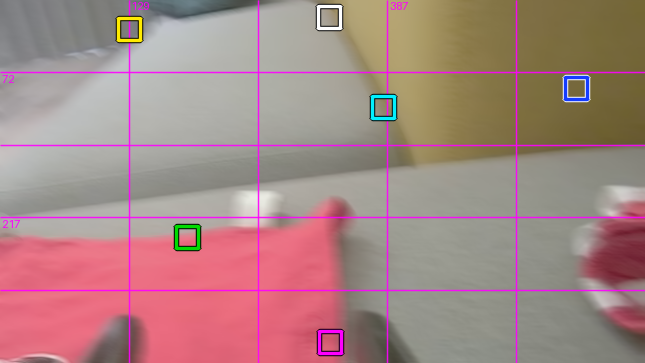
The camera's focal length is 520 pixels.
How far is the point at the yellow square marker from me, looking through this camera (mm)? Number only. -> 3613
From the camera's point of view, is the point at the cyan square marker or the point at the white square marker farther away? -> point at the white square marker
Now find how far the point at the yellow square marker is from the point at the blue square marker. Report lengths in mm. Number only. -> 3553
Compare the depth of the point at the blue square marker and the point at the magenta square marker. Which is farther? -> point at the blue square marker
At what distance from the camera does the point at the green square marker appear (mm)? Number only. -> 348
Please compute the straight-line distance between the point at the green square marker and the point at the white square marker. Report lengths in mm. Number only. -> 1083
